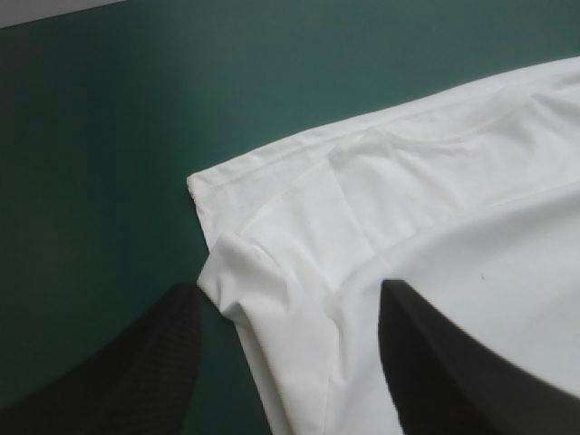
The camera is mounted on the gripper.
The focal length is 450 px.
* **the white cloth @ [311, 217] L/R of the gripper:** right
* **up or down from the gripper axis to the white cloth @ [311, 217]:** down
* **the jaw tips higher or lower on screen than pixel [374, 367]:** higher
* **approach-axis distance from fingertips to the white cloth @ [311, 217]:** 10.8 in
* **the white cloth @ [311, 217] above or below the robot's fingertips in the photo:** above
